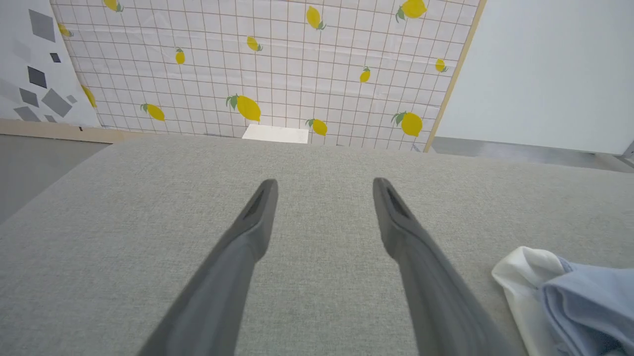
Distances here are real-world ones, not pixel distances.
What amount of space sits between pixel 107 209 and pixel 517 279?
394 millimetres

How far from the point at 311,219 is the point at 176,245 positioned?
0.127 meters

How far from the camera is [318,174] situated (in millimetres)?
320

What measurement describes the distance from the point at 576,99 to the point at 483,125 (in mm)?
411

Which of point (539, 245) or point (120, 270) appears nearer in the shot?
point (120, 270)

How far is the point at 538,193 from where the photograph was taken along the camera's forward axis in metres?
0.324

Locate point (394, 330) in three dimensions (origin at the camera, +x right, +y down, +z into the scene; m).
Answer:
(0.056, 0.116, 0.170)

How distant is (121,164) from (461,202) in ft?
1.455

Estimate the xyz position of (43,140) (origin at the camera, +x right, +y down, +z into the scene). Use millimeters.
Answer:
(-1132, -118, 956)

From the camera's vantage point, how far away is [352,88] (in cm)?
81.8

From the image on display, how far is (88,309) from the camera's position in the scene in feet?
0.547

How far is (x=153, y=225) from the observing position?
0.766 ft

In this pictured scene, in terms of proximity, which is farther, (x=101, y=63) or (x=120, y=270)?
(x=101, y=63)

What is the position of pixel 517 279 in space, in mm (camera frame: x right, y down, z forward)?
(168, 92, 194)

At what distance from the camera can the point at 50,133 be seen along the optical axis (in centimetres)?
94.9

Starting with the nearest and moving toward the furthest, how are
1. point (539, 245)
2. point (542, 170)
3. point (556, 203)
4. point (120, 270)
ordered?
point (120, 270) → point (539, 245) → point (556, 203) → point (542, 170)

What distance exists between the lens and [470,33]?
71.2 centimetres

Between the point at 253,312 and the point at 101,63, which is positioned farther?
the point at 101,63

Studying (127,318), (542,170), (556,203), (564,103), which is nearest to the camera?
(127,318)

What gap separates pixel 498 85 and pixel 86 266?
4.298 feet

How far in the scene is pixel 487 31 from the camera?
2.860 ft

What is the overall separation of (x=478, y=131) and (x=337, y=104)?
731 millimetres

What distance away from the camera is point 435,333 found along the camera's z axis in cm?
6.2
